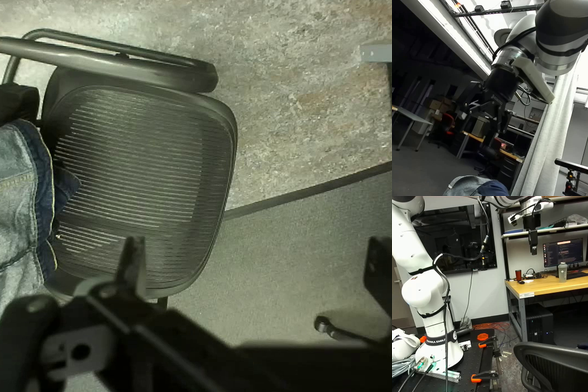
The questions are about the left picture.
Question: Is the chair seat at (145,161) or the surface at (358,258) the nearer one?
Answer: chair seat at (145,161)

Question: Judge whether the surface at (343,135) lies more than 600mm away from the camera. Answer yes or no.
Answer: Yes.

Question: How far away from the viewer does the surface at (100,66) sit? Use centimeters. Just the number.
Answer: 60.1

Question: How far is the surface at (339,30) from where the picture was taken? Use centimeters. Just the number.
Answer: 128.4

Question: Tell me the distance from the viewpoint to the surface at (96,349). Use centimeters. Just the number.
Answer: 11.4

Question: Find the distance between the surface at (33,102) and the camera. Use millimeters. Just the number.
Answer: 812

